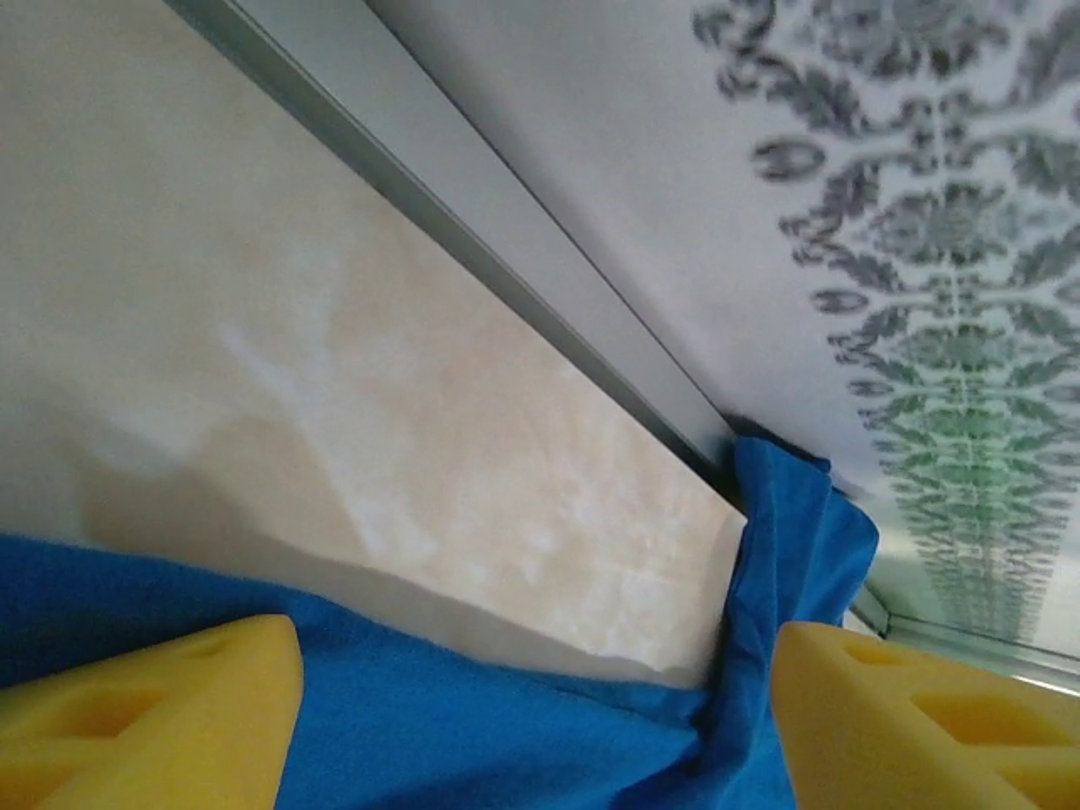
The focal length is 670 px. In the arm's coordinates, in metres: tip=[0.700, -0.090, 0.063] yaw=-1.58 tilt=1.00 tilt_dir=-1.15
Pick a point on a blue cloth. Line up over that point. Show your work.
Blue cloth: pixel (407, 724)
Going straight down, the gripper lands at: (364, 596)
Offset right in the image: about 0.006 m
Offset up in the image: about -0.026 m
Image right, in the arm's axes = (cos(yaw), sin(yaw)) = (cos(-1.58), sin(-1.58)) = (-0.009, -1.000)
Image up, in the arm's axes = (-sin(yaw), cos(yaw)) = (1.000, -0.009)
Move = offset right * image right + offset up * image up = 0.006 * (-0.009, -1.000) + (-0.026) * (1.000, -0.009) = (-0.026, -0.006) m
New position = tip + move = (0.700, -0.090) + (-0.026, -0.006) = (0.674, -0.096) m
Length of the move = sqrt((-0.026)^2 + (-0.006)^2) = 0.027 m
Lined up to begin with (within 0.02 m)? 0.027 >= 0.02, so no
